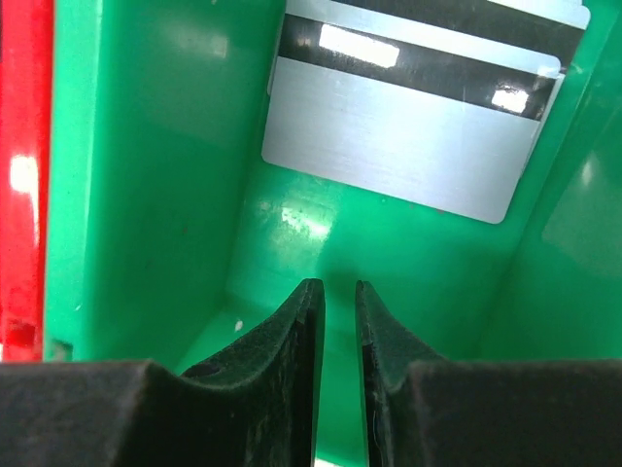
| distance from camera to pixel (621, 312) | 8.0cm |
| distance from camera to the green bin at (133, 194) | 9.2cm |
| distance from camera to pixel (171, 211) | 10.9cm |
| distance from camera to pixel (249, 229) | 15.5cm |
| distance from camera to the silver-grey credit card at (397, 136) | 13.1cm |
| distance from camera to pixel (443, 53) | 12.0cm |
